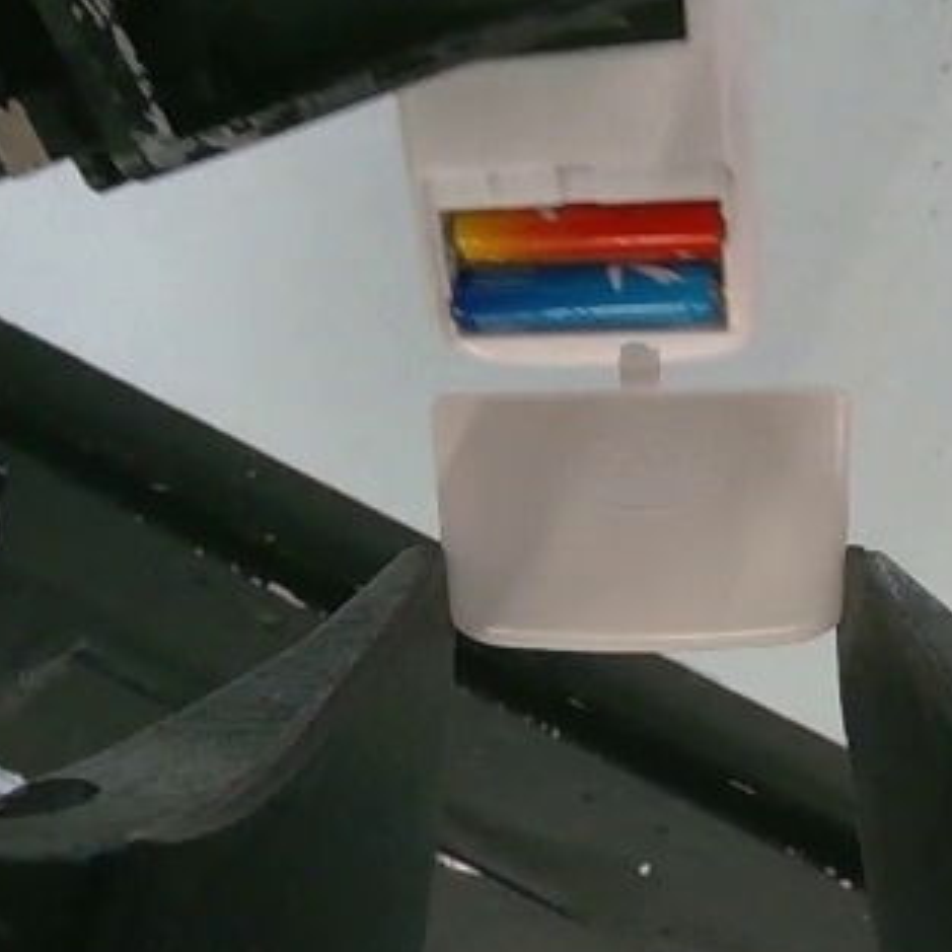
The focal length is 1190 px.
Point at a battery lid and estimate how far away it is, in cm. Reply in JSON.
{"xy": [634, 518], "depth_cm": 14.2}
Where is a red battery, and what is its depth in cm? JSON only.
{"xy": [688, 229], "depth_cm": 17.9}
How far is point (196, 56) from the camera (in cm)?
16.2
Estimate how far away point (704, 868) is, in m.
0.403
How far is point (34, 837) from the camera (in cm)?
6.1
